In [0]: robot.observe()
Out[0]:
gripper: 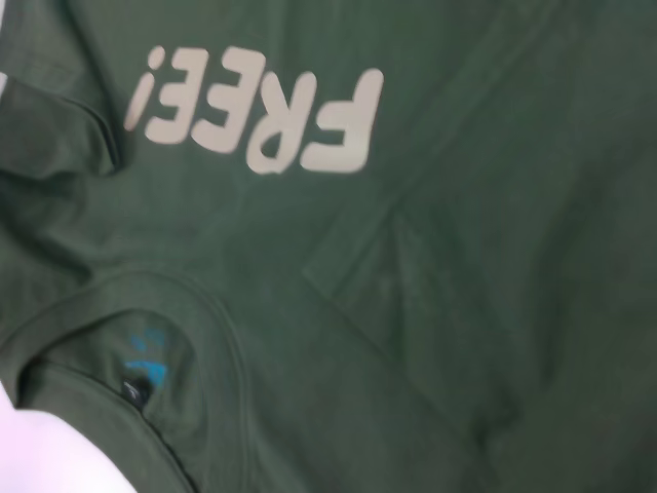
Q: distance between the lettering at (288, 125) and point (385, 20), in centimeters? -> 6.4 cm.
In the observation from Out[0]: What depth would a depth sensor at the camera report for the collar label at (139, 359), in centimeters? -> 33.5 cm.
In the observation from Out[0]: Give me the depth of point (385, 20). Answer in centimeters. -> 27.2 cm.
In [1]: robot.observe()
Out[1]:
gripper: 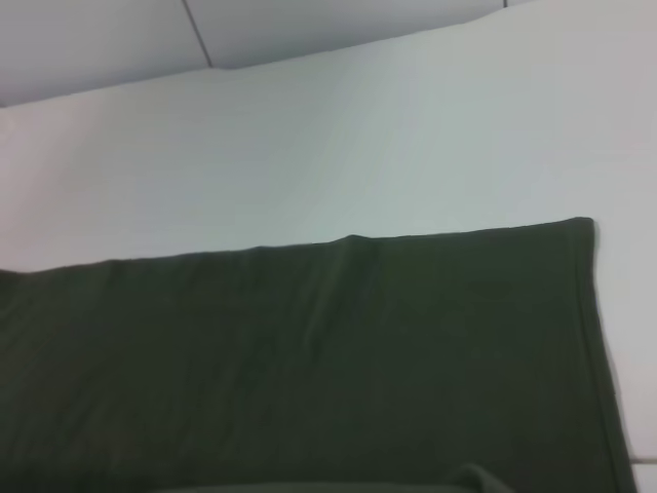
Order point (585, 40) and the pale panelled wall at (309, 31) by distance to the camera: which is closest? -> Point (585, 40).
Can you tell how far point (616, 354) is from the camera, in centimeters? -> 34.6 cm.
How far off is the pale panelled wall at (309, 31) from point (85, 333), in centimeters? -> 48.8 cm.
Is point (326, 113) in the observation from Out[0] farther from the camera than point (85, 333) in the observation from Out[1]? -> Nope.
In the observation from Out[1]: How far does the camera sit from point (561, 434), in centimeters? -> 31.9 cm.
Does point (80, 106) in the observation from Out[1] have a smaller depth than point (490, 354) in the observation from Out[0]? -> Nope.
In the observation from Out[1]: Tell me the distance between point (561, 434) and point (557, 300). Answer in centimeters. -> 9.4 cm.
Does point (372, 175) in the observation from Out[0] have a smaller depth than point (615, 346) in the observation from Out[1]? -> Yep.
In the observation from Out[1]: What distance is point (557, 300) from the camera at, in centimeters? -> 38.5 cm.
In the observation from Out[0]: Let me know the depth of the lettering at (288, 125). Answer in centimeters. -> 29.4 cm.
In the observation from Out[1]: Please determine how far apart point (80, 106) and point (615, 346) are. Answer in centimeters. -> 78.0 cm.
